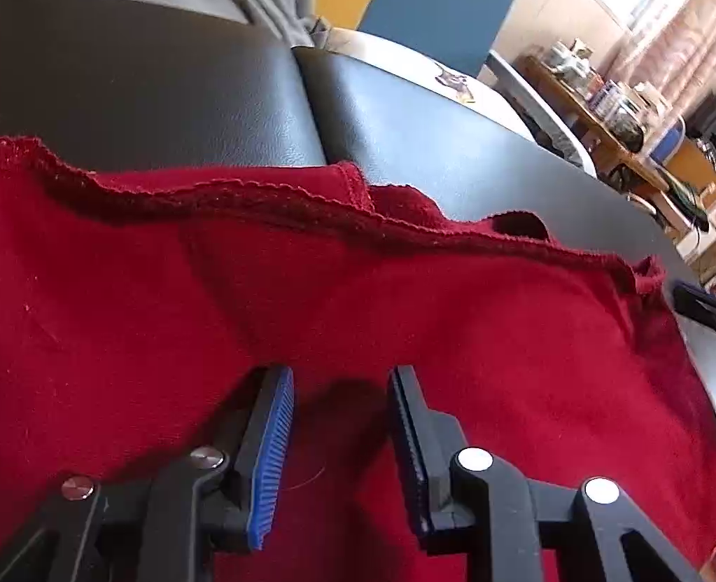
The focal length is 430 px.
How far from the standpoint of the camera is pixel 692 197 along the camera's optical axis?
1.516 metres

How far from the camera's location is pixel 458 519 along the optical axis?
68 mm

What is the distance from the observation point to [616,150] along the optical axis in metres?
1.071

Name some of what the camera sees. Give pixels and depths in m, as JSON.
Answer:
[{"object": "red garment", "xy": [139, 305], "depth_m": 0.119}, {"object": "black table", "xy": [104, 88], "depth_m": 0.206}]

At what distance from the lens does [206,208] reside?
0.135 meters

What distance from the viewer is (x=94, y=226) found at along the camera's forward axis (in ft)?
0.406

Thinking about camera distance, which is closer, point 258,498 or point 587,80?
point 258,498

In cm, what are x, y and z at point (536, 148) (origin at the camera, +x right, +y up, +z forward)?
(25.7, 19.9, 55.2)

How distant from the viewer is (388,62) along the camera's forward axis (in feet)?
2.331

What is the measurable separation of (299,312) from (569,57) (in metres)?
1.532

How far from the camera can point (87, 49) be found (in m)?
0.221

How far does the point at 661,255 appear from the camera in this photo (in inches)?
24.08

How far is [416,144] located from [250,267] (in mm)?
256

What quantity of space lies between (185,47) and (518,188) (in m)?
0.339

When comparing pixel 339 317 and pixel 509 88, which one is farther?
pixel 509 88

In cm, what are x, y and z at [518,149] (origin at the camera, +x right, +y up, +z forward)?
(20.7, 17.6, 49.9)

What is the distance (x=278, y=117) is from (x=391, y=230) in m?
0.164

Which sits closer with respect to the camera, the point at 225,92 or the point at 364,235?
the point at 364,235
